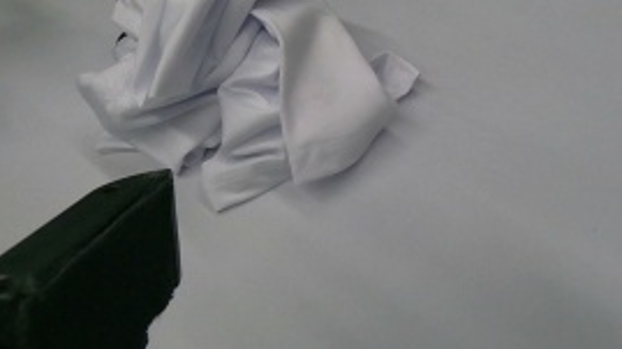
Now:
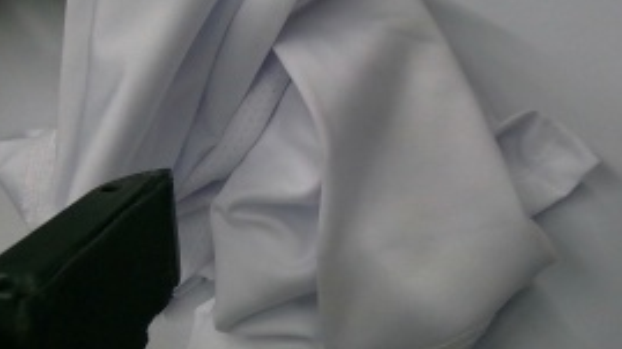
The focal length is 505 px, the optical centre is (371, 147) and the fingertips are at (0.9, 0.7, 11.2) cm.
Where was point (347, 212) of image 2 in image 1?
[292, 83]
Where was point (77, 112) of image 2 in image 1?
[154, 32]
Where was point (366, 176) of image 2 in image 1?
[301, 67]
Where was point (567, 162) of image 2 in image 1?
[406, 77]
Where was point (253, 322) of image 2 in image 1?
[243, 146]
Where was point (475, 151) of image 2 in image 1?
[354, 59]
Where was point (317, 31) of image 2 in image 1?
[273, 5]
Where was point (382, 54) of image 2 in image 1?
[306, 17]
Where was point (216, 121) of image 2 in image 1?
[218, 51]
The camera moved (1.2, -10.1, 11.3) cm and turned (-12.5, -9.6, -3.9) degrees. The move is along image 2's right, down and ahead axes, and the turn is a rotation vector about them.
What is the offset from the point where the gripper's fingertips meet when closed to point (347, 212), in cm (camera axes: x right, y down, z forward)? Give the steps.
Match in image 1: (292, 83)
Lens distortion: small
Without the rotation = (292, 83) rotated by (12.5, 9.6, 3.9) degrees = (384, -35)
Shift in y = -35 - 212 = -247 px
Pixels from centre = -35 - 147 = -182 px
Depth = (focal length * move down - pixels from centre * move ahead) / shift = (505 * (-10.1) - (-182) * 11.3) / (-247) = (-5100.5 - (-2056.6)) / (-247) = -3043.9 / (-247) = 12.3 cm
Right of the camera = (x - centre x) * depth / focal length = (347 - 371) * 12.3 / 505 = -0.6 cm
Down from the camera = (y - centre y) * depth / focal length = (212 - 147) * 12.3 / 505 = 1.6 cm
From the fingertips = (right, down, depth) - fingertips = (-0.6, 1.6, 12.3) - (0.9, 0.7, 11.2) = (-1.5, 0.9, 1.1) cm
Between the fingers? maybe
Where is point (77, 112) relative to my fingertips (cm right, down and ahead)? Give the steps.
Match in image 1: (154, 32)
Lens distortion: small
Without the rotation = (154, 32) rotated by (12.5, 9.6, 3.9) degrees = (248, -94)
Shift in y = -94 - 112 = -206 px
Pixels from centre = -94 - 147 = -241 px
Depth = (focal length * move down - pixels from centre * move ahead) / shift = (505 * (-10.1) - (-241) * 11.3) / (-206) = (-5100.5 - (-2723.3)) / (-206) = -2377.2 / (-206) = 11.5 cm
Right of the camera = (x - centre x) * depth / focal length = (77 - 371) * 11.5 / 505 = -6.7 cm
Down from the camera = (y - centre y) * depth / focal length = (112 - 147) * 11.5 / 505 = -0.8 cm
From the fingertips = (right, down, depth) - fingertips = (-6.7, -0.8, 11.5) - (0.9, 0.7, 11.2) = (-7.6, -1.5, 0.3) cm
Between the fingers? no
